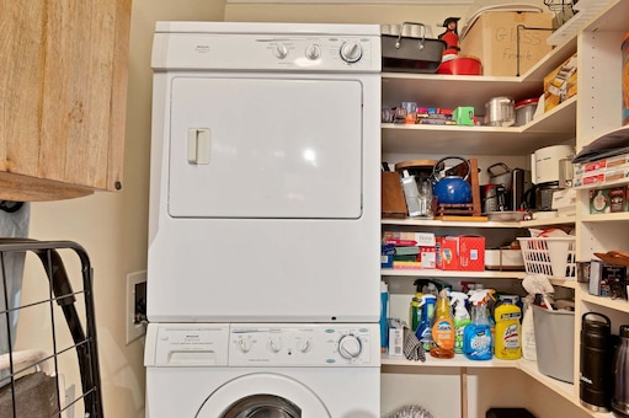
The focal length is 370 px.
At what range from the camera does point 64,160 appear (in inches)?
25.3

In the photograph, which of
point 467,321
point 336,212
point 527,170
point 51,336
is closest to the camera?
point 51,336

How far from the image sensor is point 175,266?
1274 mm

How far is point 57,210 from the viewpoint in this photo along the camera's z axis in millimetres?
1005

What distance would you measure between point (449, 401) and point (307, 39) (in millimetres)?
1934

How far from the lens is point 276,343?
49.0 inches

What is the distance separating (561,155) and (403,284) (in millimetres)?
976

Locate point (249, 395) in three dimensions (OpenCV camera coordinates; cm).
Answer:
(-22, 63, 122)

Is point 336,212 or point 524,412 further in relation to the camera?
point 524,412

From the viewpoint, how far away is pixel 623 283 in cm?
102

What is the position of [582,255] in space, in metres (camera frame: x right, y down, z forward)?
(0.83, 0.14, 1.14)

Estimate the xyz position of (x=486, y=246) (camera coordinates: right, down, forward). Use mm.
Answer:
(941, 206, 2000)

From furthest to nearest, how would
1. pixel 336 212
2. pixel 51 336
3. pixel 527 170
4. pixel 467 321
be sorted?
pixel 527 170 → pixel 467 321 → pixel 336 212 → pixel 51 336

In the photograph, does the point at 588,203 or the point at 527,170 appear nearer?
the point at 588,203

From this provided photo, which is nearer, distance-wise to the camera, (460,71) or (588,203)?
(588,203)

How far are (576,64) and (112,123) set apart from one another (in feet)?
4.58

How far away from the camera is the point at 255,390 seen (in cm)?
123

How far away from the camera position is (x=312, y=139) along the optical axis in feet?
4.31

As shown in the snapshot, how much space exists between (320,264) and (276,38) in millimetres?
823

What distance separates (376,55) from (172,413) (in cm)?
143

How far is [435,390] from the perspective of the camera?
1.98 m

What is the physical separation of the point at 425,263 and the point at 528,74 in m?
0.91

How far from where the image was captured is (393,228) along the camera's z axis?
190 cm
